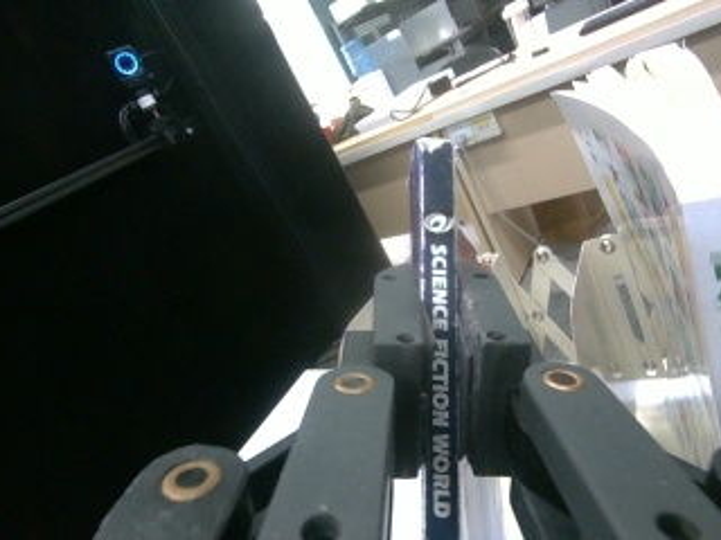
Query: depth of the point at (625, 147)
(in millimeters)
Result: Approximately 190 mm.
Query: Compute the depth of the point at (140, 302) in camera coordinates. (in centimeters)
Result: The camera is 133.4 cm from the point at (140, 302).
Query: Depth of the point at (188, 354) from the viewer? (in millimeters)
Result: Depth: 1415 mm.
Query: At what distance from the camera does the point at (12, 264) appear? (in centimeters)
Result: It's roughly 113.0 cm from the lens.
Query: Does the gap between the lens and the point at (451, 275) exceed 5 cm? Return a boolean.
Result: True
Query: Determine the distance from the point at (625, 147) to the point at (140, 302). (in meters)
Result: Estimated: 1.342 m.
